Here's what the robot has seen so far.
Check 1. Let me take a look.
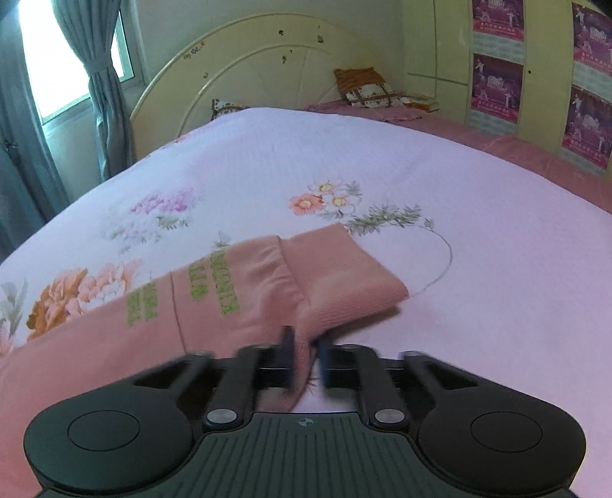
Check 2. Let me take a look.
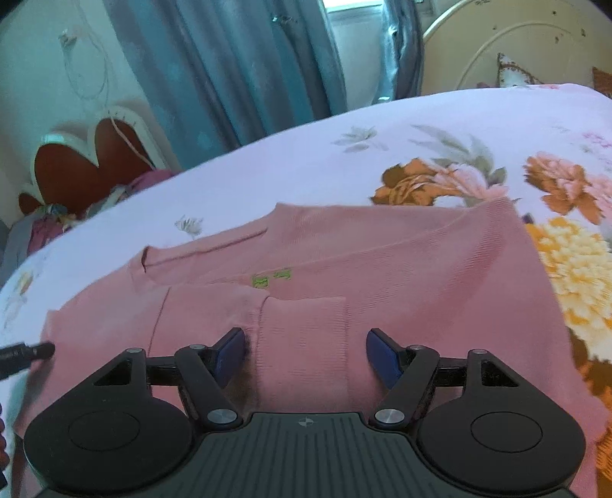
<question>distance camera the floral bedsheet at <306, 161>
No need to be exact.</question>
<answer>Roughly 31 cm</answer>
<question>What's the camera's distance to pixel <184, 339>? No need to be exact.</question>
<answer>Roughly 16 cm</answer>
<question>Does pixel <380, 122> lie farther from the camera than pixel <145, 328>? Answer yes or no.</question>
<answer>Yes</answer>
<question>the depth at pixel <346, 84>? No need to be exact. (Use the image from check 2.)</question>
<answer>Roughly 100 cm</answer>
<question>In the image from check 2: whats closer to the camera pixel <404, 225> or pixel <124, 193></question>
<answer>Pixel <404, 225></answer>
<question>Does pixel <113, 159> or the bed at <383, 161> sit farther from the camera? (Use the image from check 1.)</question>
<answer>Pixel <113, 159></answer>
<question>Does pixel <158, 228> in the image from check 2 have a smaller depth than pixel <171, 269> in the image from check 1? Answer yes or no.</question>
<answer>No</answer>
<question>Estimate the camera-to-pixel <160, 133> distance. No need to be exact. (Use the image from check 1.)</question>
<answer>Roughly 104 cm</answer>
